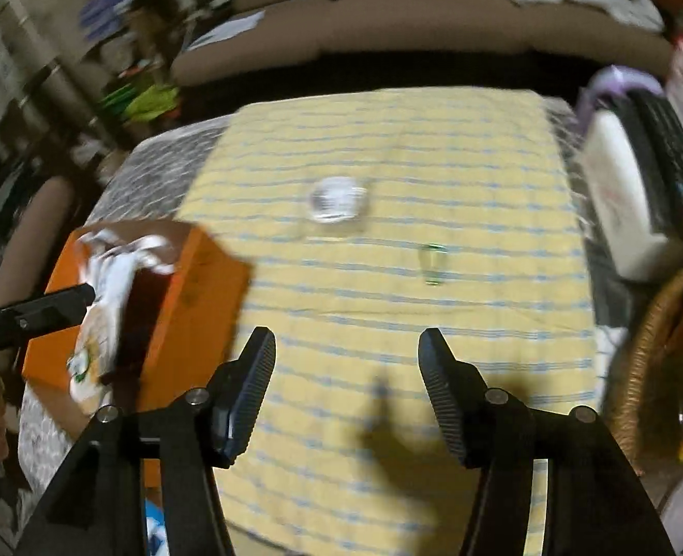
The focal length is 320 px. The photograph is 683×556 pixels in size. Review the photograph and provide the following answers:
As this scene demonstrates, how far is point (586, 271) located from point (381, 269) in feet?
0.801

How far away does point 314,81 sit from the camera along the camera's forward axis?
0.964 metres

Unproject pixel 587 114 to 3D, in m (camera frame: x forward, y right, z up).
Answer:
(0.307, 0.354, 0.224)

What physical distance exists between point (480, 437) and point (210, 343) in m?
0.274

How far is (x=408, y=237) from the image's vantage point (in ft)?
1.175

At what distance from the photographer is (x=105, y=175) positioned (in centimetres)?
113.6

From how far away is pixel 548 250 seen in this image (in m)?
0.309

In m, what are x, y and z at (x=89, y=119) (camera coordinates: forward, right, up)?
(1.096, -1.302, 0.773)

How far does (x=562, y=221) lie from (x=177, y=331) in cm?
43.4

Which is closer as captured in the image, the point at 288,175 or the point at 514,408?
the point at 514,408

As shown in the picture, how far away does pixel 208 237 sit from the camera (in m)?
0.285

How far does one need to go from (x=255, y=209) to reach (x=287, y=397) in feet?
0.866

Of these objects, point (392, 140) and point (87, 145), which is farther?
point (87, 145)

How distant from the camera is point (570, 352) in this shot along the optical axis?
0.841 ft

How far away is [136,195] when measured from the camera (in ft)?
1.794

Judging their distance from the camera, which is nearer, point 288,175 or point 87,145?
point 288,175

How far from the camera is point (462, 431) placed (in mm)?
78

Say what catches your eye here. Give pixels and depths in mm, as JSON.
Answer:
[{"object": "orange cardboard box", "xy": [203, 281], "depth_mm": 280}, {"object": "small green carabiner", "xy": [433, 263], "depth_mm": 338}, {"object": "yellow checked cloth", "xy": [399, 333], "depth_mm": 312}]
